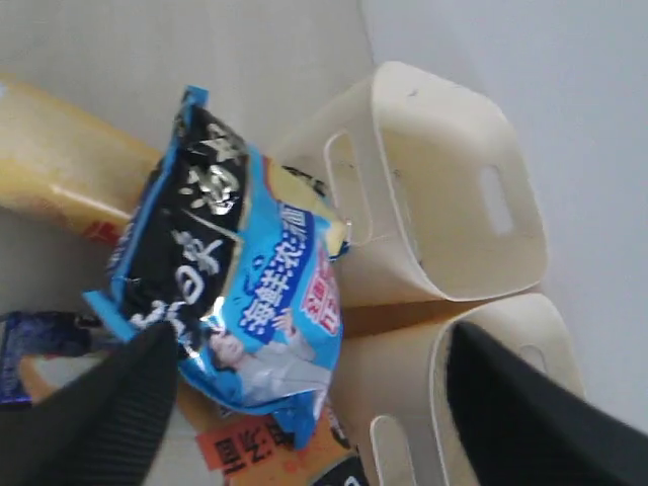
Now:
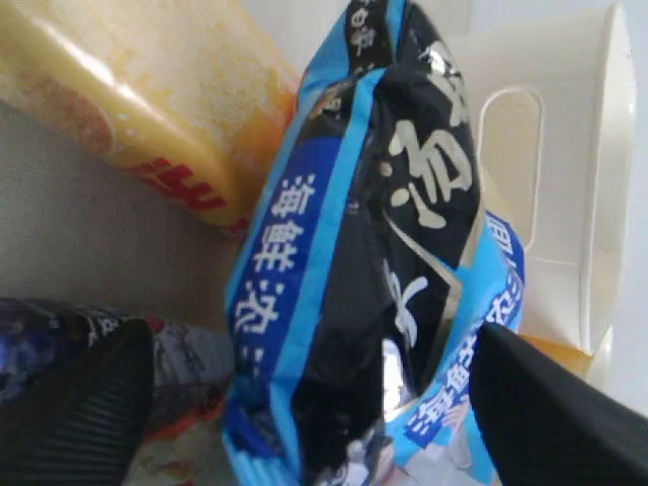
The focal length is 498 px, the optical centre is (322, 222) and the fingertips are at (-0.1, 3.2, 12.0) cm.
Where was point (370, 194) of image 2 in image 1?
[170, 203]
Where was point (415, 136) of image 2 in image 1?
[201, 171]
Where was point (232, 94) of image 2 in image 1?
[121, 179]
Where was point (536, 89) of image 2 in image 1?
[347, 130]
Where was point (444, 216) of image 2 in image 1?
[226, 207]
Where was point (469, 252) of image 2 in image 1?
[245, 223]
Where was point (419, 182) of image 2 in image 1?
[209, 194]
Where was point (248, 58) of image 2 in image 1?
[128, 158]
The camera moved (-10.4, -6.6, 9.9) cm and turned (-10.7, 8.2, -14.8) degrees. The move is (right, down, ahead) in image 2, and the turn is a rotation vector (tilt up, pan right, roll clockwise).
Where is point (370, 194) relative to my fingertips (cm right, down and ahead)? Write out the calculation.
In image 1: (170, 203)
Lens distortion: small
With the camera's turn undone = (170, 203) rotated by (10.7, -8.2, 14.8) degrees = (106, 53)
Parallax in x = 106 − 370 = -264 px
Pixels from centre = 106 − 322 = -216 px
Depth = (focal length × move right − pixels from centre × move ahead) / parallax = (498 × (-10.4) − (-216) × 9.9) / (-264) = (-5179.2 − (-2138.4)) / (-264) = -3040.8 / (-264) = 11.5 cm
Right of the camera = (x − centre x) × depth / focal length = (370 − 322) × 11.5 / 498 = 1.1 cm
Down from the camera = (y − centre y) × depth / focal length = (194 − 222) × 11.5 / 498 = -0.6 cm
From the fingertips = (right, down, depth) − fingertips = (1.1, -0.6, 11.5) − (-0.1, 3.2, 12.0) = (1.2, -3.8, -0.5) cm
Between the fingers? no
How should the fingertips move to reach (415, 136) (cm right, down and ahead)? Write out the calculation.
In image 1: (201, 171)
Lens distortion: small
With the camera's turn undone = (201, 171) rotated by (10.7, -8.2, 14.8) degrees = (147, 28)
Parallax in x = 147 − 415 = -268 px
Pixels from centre = 147 − 322 = -175 px
Depth = (focal length × move right − pixels from centre × move ahead) / parallax = (498 × (-10.4) − (-175) × 9.9) / (-268) = (-5179.2 − (-1732.5)) / (-268) = -3446.7 / (-268) = 12.9 cm
Right of the camera = (x − centre x) × depth / focal length = (415 − 322) × 12.9 / 498 = 2.4 cm
Down from the camera = (y − centre y) × depth / focal length = (136 − 222) × 12.9 / 498 = -2.2 cm
From the fingertips = (right, down, depth) − fingertips = (2.4, -2.2, 12.9) − (-0.1, 3.2, 12.0) = (2.5, -5.4, 0.9) cm
Between the fingers? no
